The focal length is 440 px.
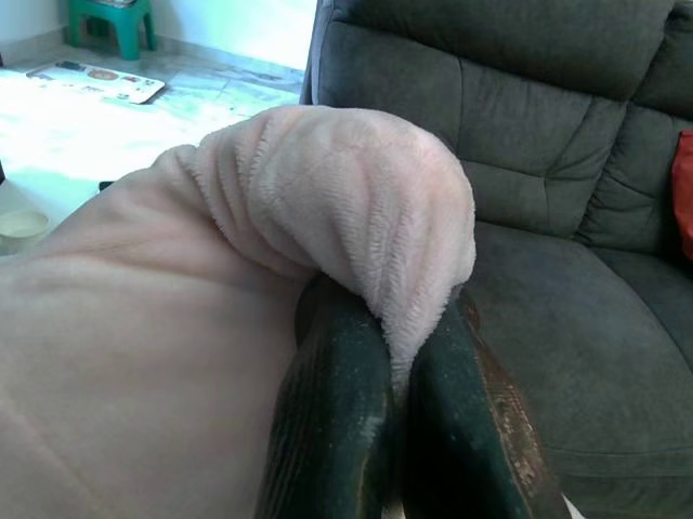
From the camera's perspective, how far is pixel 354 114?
8.2 centimetres

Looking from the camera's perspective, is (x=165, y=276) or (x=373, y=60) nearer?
(x=165, y=276)

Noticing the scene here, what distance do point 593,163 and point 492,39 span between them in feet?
1.198

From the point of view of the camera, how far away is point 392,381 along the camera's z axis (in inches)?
2.39

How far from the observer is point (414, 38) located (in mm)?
858

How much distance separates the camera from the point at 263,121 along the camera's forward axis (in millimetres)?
99

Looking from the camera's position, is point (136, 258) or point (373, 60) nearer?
point (136, 258)

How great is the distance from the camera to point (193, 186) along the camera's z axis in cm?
11.1

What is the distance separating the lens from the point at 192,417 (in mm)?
92

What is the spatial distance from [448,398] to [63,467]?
0.075 meters

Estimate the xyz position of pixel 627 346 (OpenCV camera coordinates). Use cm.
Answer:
(45.0, 14.7, 70.6)

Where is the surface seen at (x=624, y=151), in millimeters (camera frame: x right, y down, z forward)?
(615, -234, 979)

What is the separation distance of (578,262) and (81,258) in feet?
3.139

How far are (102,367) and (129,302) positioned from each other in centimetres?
1.6

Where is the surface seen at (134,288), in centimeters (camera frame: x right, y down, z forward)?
(-5.1, 0.8, 10.4)

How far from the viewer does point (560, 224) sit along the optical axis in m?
0.996

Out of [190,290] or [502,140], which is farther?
[502,140]

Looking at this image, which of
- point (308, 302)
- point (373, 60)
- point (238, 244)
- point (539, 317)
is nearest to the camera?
point (308, 302)

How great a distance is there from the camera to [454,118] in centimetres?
88.8

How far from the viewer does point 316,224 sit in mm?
73

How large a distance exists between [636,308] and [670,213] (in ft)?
1.098

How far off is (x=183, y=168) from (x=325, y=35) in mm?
868

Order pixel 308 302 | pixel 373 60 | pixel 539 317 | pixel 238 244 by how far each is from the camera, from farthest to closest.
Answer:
1. pixel 373 60
2. pixel 539 317
3. pixel 238 244
4. pixel 308 302
